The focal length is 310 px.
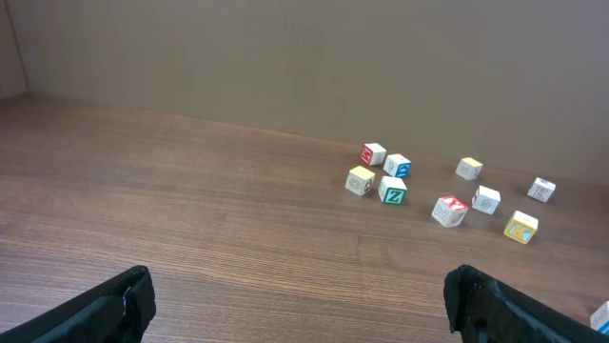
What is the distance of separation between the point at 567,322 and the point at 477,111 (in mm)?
617

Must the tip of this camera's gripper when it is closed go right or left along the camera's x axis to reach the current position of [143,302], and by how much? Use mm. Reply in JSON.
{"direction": "left", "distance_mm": 46}

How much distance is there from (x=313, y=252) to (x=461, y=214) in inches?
8.89

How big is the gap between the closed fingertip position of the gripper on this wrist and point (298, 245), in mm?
263

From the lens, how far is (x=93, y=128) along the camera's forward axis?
0.513 m

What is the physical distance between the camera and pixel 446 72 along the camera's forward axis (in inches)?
21.98

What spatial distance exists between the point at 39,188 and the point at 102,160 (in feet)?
0.276

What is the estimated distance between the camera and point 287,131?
625mm

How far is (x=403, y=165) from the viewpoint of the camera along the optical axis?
523 mm

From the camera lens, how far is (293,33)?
0.536 metres

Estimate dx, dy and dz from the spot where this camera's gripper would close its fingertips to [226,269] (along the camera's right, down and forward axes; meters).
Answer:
(-0.077, 0.063, 0.214)

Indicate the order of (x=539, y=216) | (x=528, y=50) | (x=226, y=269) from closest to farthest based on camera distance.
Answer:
(x=226, y=269) < (x=539, y=216) < (x=528, y=50)

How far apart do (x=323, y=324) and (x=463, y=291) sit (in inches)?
8.31

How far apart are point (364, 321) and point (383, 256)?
9.4 cm

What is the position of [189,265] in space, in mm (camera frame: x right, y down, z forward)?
(-114, 92, 305)

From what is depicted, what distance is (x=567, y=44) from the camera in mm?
527

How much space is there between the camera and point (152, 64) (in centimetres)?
57.1

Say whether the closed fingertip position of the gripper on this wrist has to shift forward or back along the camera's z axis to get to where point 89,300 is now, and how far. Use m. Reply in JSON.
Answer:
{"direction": "back", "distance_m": 0.025}

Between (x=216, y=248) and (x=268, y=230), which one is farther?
(x=268, y=230)

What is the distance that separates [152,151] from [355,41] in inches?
15.14

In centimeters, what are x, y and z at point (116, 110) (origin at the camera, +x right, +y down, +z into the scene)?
(-36.1, -11.7, 58.6)

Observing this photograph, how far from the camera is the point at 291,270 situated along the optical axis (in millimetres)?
321

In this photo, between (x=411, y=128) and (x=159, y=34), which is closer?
(x=159, y=34)

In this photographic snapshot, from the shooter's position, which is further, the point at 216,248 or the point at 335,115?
the point at 335,115

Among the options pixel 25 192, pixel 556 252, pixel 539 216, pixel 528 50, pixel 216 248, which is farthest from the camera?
pixel 528 50

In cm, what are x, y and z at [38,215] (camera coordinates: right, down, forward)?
(-28.6, 4.7, 32.7)

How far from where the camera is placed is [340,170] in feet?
1.732
